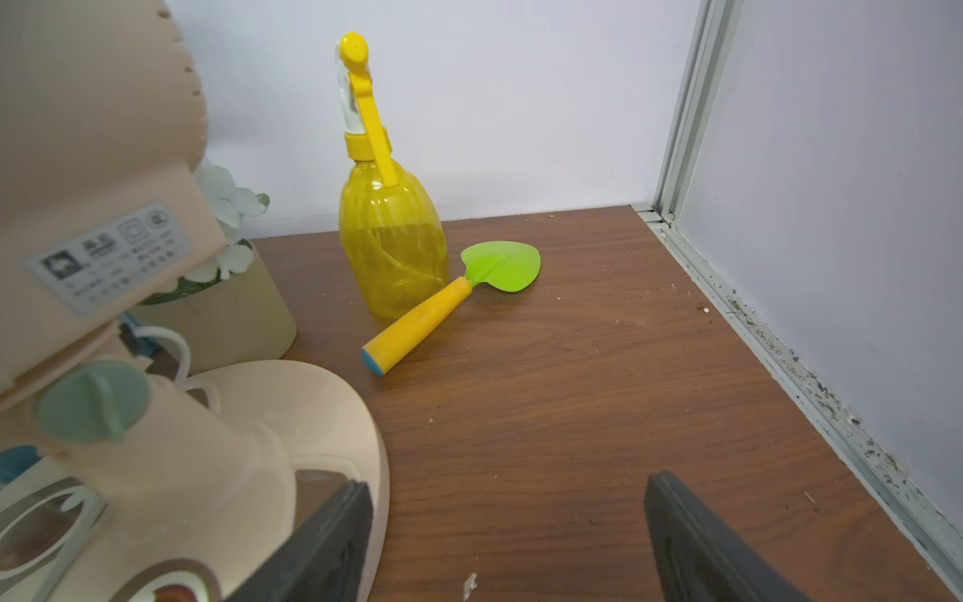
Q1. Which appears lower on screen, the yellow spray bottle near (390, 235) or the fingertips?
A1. The fingertips.

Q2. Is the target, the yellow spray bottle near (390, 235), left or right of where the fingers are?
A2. Left.

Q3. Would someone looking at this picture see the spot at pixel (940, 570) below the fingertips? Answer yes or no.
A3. Yes.

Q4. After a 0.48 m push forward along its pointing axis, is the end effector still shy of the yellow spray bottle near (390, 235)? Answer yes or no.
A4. No.

